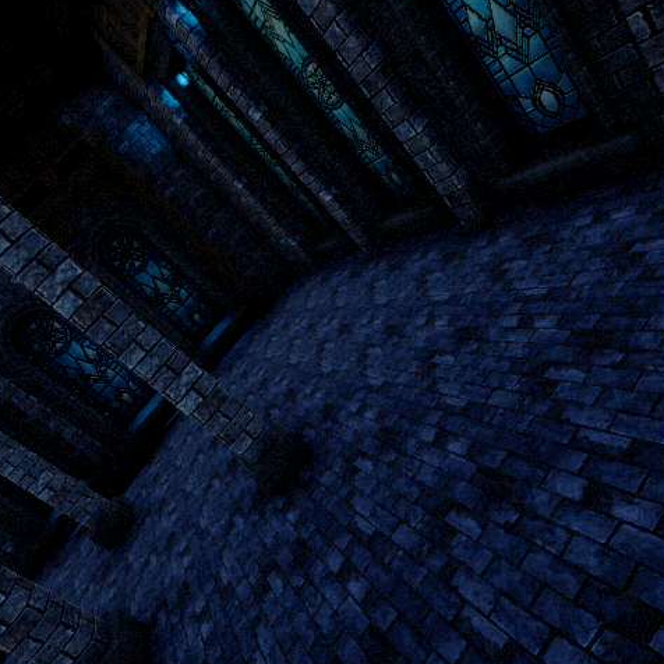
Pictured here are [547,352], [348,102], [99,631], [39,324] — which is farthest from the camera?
[39,324]

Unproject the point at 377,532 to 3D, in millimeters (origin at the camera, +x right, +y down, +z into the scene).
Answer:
(402, 1808, 3924)

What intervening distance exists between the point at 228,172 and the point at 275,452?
26.5 feet

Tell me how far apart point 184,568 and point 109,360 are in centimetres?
771

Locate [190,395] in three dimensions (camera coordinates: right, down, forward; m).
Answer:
(-1.63, 0.74, 4.97)

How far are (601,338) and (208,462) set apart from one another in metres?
6.48

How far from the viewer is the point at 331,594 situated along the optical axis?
3.74 meters

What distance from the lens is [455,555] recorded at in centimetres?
324

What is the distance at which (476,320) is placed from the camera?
529 centimetres

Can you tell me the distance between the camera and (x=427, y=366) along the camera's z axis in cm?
529

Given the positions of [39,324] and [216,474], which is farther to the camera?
[39,324]

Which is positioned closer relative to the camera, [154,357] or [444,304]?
[154,357]

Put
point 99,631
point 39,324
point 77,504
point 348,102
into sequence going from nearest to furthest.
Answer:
1. point 99,631
2. point 348,102
3. point 77,504
4. point 39,324

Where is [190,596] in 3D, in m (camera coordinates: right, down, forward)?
(-1.75, 3.28, 5.19)

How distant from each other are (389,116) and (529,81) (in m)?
1.74

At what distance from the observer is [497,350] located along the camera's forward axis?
463 cm

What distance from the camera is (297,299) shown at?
11558 millimetres

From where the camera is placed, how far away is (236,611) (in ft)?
14.5

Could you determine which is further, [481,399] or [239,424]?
[239,424]

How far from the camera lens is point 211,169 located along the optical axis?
1179 cm

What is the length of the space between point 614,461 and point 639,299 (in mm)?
1565

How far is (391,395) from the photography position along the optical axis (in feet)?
17.6

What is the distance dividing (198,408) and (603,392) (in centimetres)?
391
